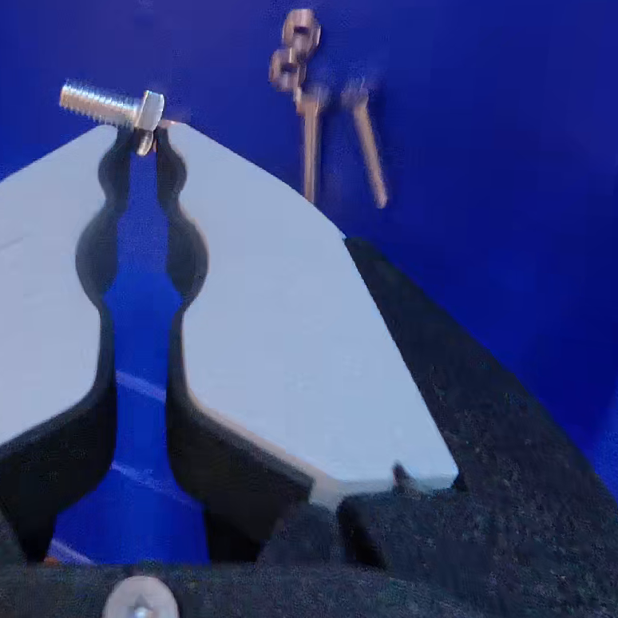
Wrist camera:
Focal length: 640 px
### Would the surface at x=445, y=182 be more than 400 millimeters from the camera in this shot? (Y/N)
N.

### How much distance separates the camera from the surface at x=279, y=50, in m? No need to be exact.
0.17

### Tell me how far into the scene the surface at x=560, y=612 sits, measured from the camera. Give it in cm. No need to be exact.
7

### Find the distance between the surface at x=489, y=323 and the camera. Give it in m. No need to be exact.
0.21

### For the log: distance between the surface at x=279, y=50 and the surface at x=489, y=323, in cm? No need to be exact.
10

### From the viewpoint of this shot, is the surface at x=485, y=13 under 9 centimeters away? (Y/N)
N.

